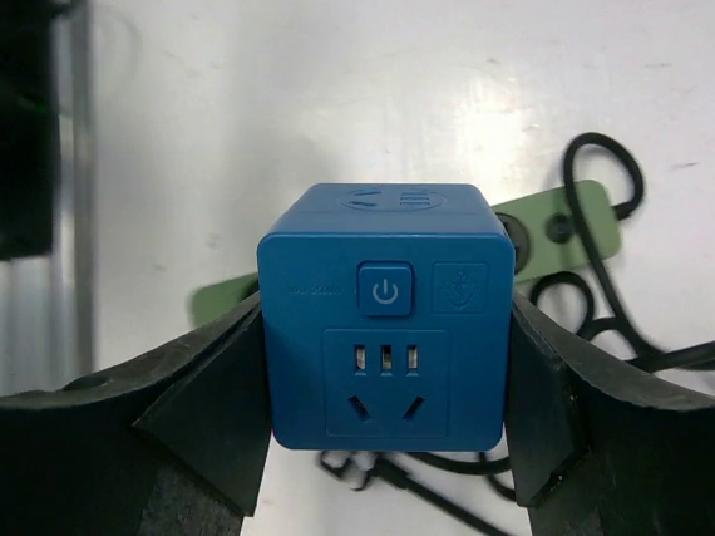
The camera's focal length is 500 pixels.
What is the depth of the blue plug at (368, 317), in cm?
11.5
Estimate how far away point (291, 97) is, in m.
0.324
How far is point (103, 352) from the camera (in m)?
0.320
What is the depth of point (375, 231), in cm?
11.0
